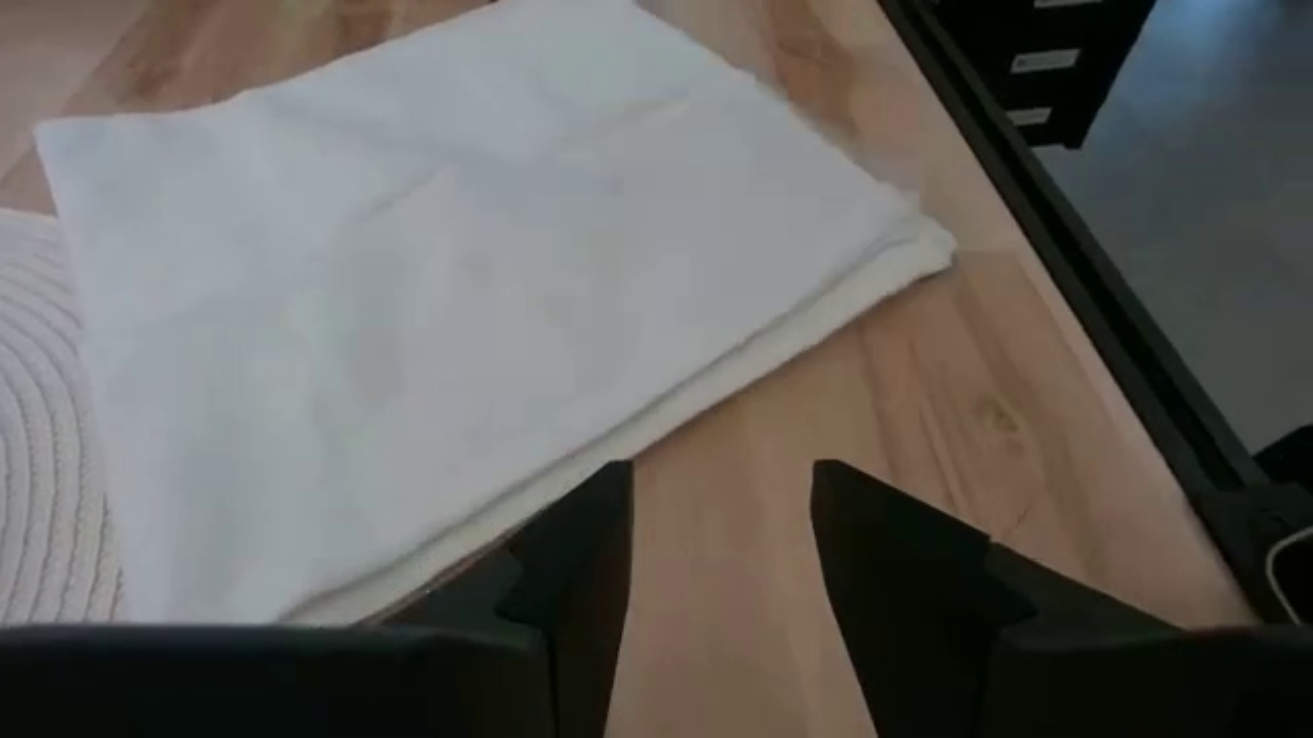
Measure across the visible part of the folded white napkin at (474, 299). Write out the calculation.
Physical span ≈ 25.2 cm
Opposite edges: (92, 400), (896, 189)
Span in pixels = √((896 − 92)² + (400 − 189)²) = 831 px
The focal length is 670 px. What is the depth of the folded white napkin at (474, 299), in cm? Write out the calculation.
Depth = focal length × physical span / span in pixels = 670 × 25.2 / 831 = 20.3 cm
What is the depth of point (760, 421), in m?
0.170
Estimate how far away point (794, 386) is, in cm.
17.6
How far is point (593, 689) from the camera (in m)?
0.077
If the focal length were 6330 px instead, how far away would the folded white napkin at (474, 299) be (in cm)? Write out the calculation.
Depth = focal length × physical span / span in pixels = 6330 × 25.2 / 831 = 192.0 cm
